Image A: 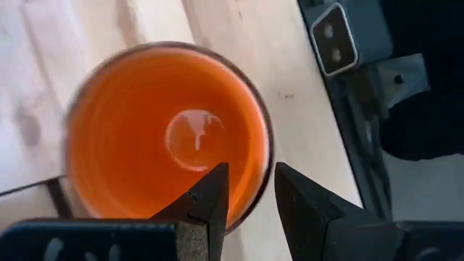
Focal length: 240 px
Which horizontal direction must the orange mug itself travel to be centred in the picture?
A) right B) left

A)

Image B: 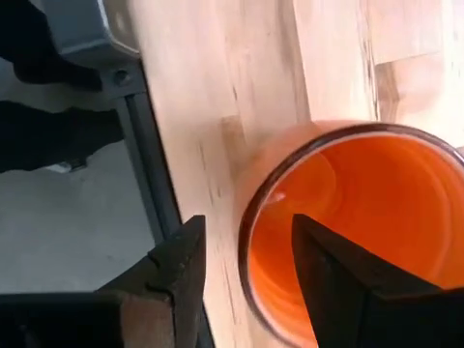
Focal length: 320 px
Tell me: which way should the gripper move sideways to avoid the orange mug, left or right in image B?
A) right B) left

B)

